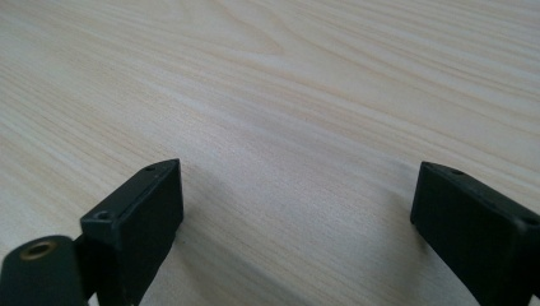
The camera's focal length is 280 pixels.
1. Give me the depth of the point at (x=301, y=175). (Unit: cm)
11.1 centimeters
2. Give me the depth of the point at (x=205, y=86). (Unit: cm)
13.2 centimeters
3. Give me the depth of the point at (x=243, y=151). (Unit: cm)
11.6 centimeters
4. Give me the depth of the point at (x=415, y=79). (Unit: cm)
13.4 centimeters
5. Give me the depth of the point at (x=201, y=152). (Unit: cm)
11.5 centimeters
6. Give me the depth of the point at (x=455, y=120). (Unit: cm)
12.3 centimeters
